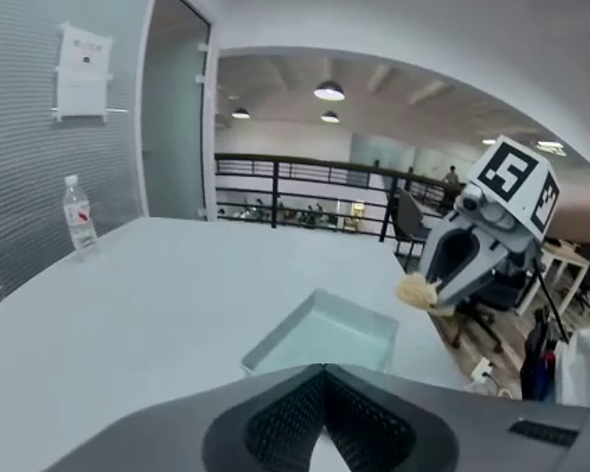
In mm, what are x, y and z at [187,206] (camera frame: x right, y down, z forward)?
(-1085, -309, 2043)

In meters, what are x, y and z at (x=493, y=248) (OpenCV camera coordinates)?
(0.210, 0.007, 0.166)

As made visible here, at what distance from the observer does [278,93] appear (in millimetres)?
3465

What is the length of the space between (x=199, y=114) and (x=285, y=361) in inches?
87.16

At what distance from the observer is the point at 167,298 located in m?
0.346

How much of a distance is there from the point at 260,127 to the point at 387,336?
417.4 centimetres

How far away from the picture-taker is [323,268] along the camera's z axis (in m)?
0.471

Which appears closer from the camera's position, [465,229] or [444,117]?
[465,229]

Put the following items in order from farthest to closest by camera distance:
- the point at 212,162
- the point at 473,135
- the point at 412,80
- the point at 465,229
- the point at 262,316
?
the point at 473,135, the point at 412,80, the point at 212,162, the point at 262,316, the point at 465,229

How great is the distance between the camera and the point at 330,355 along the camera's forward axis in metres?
0.257

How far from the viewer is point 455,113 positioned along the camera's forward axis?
3245mm

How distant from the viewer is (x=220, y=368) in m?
0.230

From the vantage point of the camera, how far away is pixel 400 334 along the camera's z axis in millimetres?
286

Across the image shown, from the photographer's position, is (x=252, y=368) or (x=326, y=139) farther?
(x=326, y=139)

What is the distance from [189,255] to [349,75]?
3.997m

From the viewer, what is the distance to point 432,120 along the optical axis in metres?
3.422

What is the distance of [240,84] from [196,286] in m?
4.189

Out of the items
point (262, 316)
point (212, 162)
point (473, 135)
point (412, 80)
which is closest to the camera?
point (262, 316)

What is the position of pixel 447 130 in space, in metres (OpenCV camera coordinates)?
(3.007, -2.273, 3.454)

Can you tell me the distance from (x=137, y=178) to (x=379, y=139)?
157.69 inches

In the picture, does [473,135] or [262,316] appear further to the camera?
[473,135]

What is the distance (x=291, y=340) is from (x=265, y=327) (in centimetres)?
4.6

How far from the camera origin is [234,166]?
3.017 meters
